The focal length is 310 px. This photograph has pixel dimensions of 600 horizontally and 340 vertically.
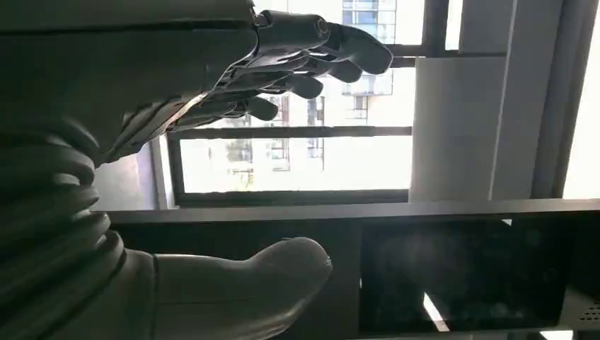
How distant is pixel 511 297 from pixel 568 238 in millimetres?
88

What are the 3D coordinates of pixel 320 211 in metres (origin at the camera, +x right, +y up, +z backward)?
(0.020, -0.038, -0.299)

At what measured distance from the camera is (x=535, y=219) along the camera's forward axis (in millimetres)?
319

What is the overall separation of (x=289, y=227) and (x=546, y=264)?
290 millimetres

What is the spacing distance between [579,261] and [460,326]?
150 millimetres

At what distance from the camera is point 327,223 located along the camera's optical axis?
29.3 centimetres

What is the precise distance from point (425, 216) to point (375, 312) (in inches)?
4.57

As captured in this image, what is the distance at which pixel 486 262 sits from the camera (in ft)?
1.075

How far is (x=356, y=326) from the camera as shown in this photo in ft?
1.064

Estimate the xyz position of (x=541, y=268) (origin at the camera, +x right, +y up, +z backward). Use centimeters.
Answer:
(26.8, -10.6, -33.6)

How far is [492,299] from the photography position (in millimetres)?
340

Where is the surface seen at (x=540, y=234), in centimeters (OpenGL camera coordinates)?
(25.8, -6.7, -32.5)

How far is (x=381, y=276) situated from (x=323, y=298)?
6.3 cm

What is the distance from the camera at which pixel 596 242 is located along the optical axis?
1.086ft

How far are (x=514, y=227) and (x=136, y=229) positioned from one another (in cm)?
37.6

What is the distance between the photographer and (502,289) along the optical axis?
1.110 ft

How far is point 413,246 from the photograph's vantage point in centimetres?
31.3

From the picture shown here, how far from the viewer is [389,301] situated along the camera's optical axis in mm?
324
